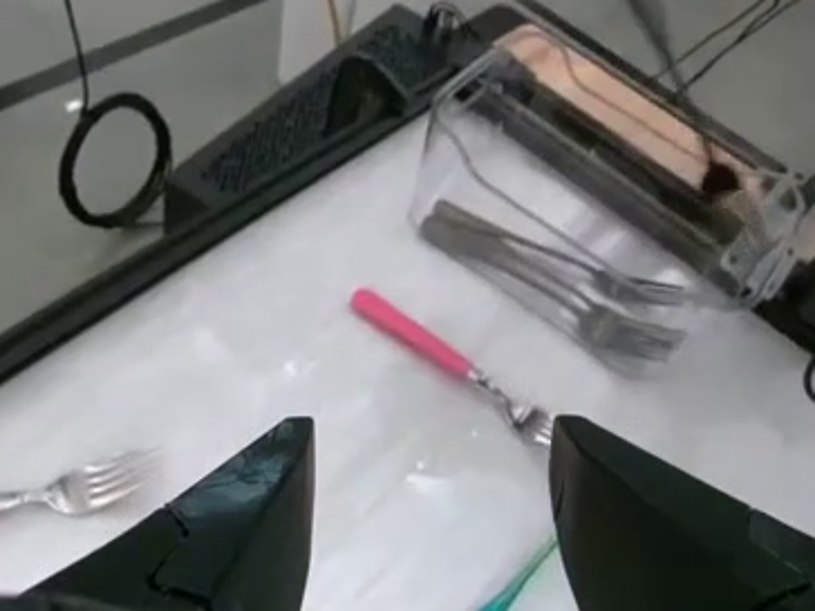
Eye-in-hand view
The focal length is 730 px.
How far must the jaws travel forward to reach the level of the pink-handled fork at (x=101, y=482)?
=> 10.1 in.
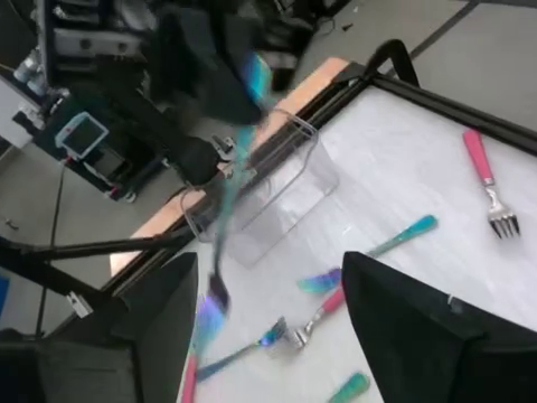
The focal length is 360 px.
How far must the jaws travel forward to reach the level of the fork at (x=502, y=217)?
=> 11.4 in.
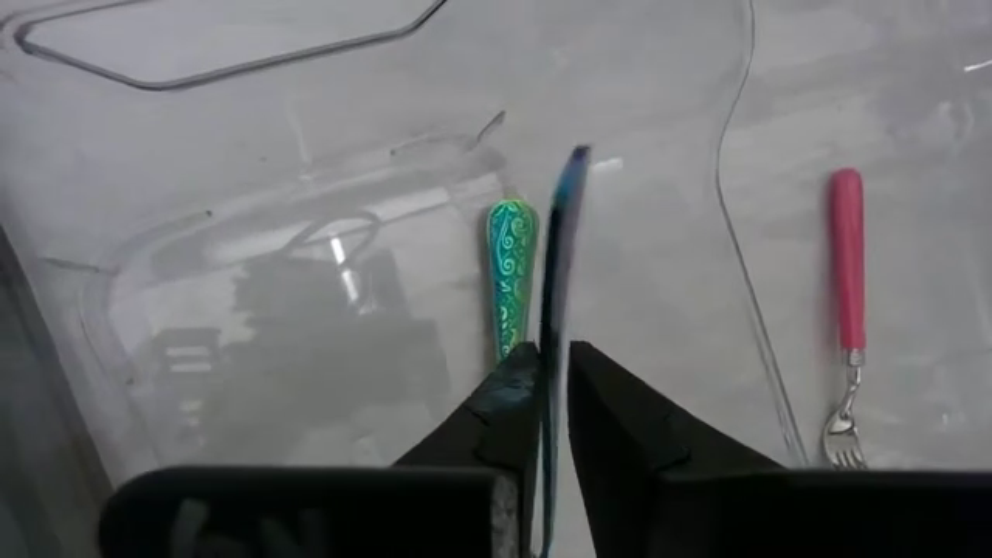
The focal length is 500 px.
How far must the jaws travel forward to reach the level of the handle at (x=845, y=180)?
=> 6.7 in.
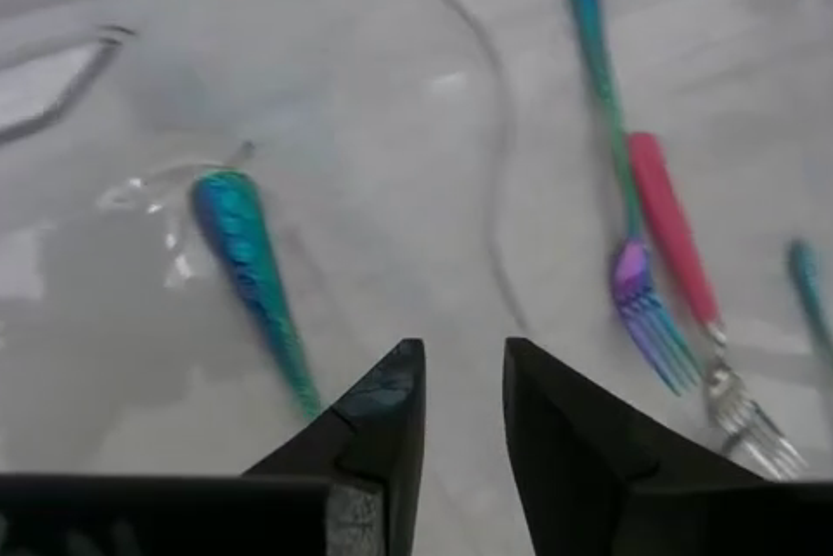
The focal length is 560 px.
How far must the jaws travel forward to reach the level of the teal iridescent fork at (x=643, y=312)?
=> 5.3 in.
